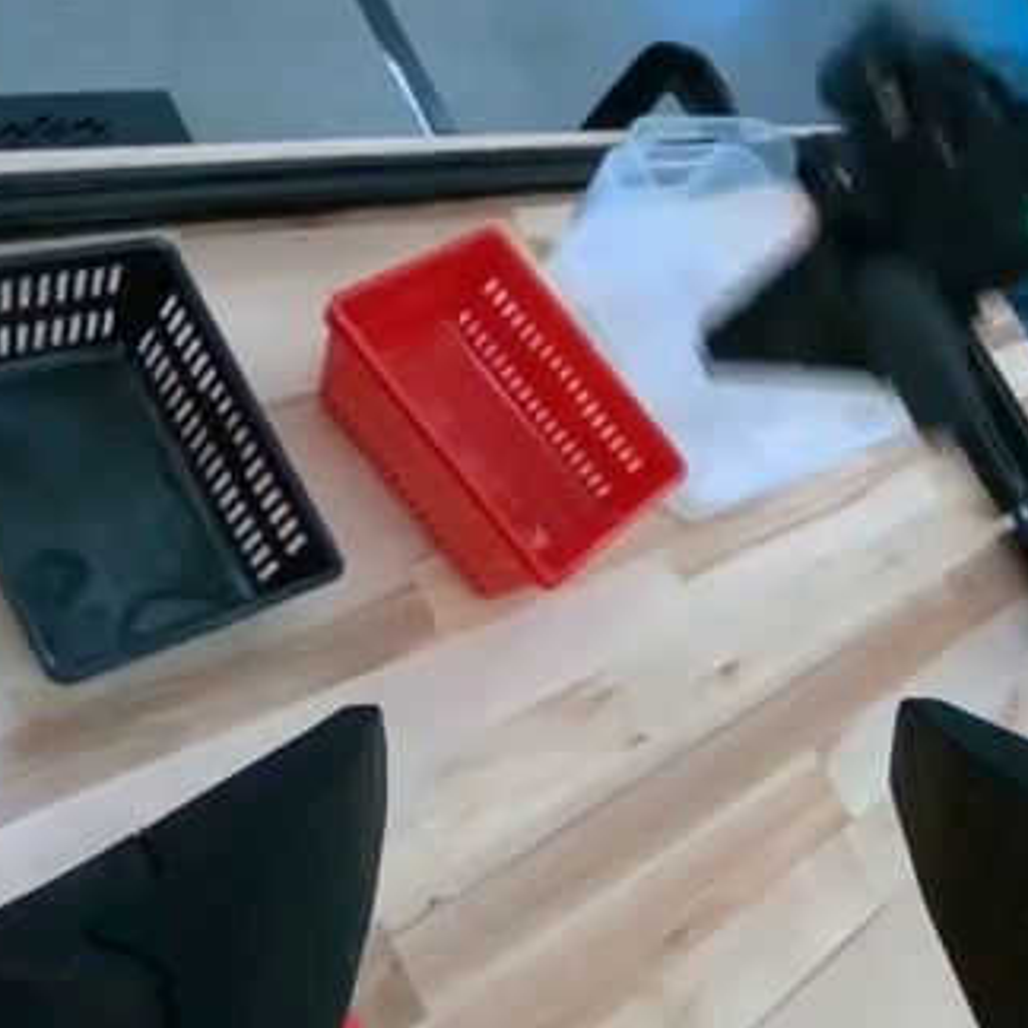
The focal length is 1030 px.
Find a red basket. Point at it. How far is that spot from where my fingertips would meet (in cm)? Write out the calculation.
Where the fingertips would meet: pixel (641, 752), depth ~ 11.0 cm
Red basket: pixel (490, 404), depth ~ 52.5 cm
Ahead = object depth - fingertip depth = 52.5 - 11.0 = 41.5 cm
Right of the fingertips ~ -3.9 cm
Down from the fingertips ~ -10.5 cm
Distance = sqrt(ahead**2 + right**2 + down**2) = sqrt(41.5**2 + (-3.9)**2 + (-10.5)**2) = 43.0 cm
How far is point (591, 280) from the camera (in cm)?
61.4
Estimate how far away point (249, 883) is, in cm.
7.0
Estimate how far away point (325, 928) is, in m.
0.085
